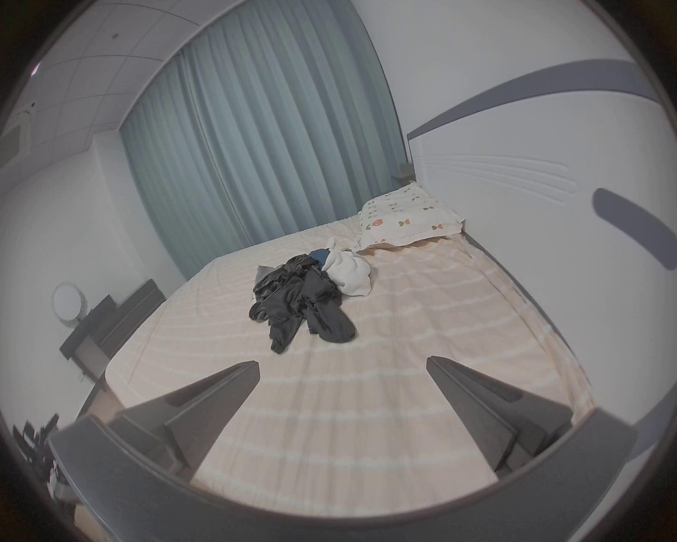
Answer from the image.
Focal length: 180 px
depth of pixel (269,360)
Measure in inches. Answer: 16.9
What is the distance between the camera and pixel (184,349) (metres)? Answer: 0.559
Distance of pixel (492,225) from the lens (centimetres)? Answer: 39.7
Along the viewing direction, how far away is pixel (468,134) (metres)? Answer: 0.372
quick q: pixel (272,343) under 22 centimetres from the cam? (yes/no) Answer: No
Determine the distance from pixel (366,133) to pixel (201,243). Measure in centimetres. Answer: 228.5
